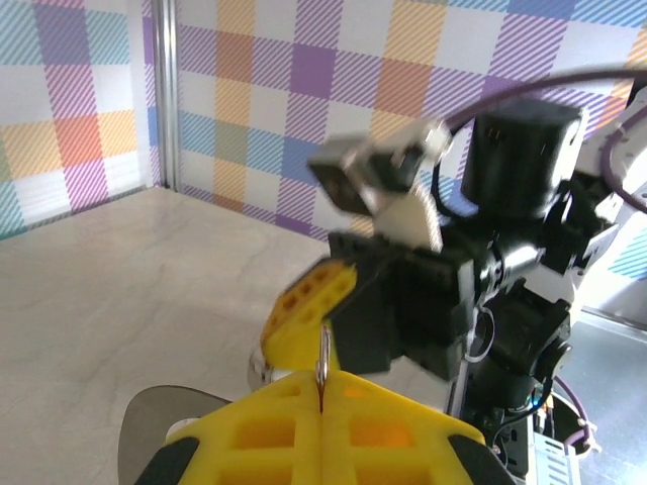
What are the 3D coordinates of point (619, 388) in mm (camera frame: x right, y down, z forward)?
(398, 191, 519)

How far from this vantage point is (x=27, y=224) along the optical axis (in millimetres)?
694

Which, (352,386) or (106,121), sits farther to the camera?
(106,121)

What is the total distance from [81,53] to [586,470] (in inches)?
37.30

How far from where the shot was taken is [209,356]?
47.7 centimetres

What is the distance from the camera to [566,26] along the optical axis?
56.8 centimetres

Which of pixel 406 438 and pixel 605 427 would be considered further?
pixel 605 427

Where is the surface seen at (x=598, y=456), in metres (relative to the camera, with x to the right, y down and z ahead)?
(0.303, 0.229, 0.424)

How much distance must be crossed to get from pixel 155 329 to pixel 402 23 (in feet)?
1.991

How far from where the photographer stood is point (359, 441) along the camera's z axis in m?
0.072

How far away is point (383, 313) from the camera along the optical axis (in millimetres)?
210

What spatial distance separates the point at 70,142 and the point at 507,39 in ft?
2.522

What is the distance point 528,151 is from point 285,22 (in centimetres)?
65.4

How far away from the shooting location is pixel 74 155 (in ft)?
2.429

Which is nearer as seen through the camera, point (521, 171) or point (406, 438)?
point (406, 438)

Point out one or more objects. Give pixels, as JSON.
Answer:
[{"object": "key", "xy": [324, 356]}]

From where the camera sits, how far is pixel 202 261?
2.160 ft

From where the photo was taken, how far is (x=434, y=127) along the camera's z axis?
0.197 metres
